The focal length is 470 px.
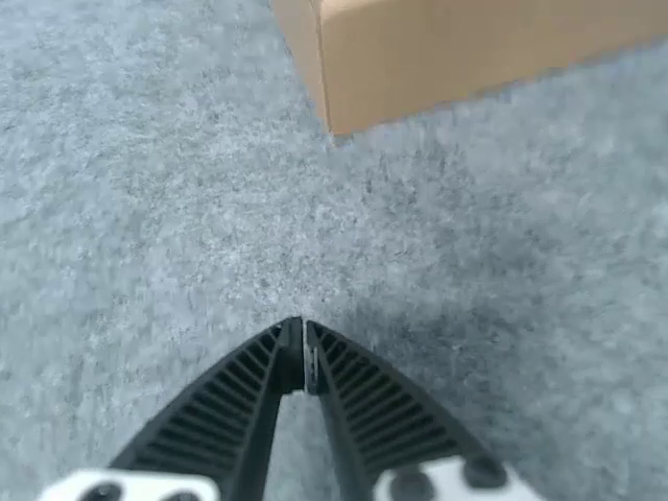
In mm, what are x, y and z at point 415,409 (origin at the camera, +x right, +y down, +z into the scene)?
(17, 32, 94)

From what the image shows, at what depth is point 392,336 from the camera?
173mm

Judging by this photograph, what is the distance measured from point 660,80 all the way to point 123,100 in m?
0.258

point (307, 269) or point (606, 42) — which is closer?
point (307, 269)

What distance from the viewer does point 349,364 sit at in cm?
11.0

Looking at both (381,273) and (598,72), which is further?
(598,72)

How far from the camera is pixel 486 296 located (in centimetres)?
17.7

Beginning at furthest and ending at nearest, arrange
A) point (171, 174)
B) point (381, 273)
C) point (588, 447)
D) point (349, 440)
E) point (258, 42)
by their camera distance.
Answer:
1. point (258, 42)
2. point (171, 174)
3. point (381, 273)
4. point (588, 447)
5. point (349, 440)

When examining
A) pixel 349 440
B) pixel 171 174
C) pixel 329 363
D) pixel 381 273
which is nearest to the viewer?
pixel 349 440

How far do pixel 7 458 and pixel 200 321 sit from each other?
0.079 metres

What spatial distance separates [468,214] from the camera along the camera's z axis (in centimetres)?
19.3

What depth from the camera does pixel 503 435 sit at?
0.155 m

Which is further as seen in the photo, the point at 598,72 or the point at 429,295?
the point at 598,72

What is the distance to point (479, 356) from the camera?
167 millimetres

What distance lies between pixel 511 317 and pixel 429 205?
56 mm

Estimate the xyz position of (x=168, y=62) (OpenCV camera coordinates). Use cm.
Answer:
(-8.5, -9.8, 24.6)

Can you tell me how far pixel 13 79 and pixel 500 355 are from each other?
274 mm

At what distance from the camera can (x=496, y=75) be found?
0.217 m

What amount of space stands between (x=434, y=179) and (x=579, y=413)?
10.4 centimetres

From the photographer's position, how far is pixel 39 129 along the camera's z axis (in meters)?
0.231

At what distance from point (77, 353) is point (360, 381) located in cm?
12.6

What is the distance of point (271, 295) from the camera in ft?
0.601

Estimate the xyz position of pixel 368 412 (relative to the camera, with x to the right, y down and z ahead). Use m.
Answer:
(0.007, 0.032, 0.093)
